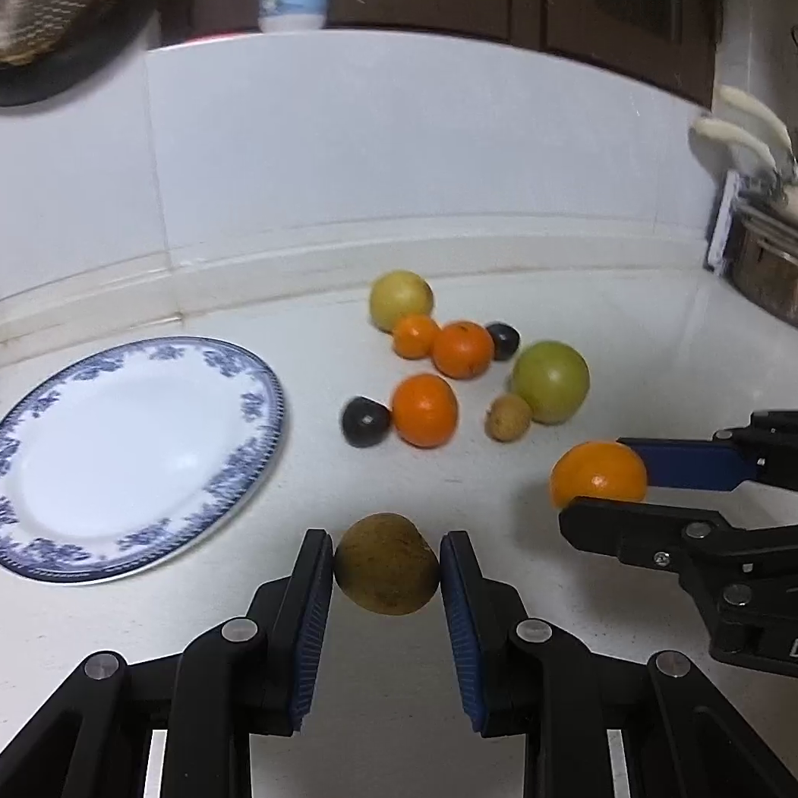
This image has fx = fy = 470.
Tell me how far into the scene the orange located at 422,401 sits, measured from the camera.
roughly 24.1 centimetres
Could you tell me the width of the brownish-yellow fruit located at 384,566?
roughly 2.5 centimetres
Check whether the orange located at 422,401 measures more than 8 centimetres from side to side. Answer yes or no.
no
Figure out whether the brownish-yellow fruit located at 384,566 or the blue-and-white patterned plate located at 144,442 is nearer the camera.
the brownish-yellow fruit
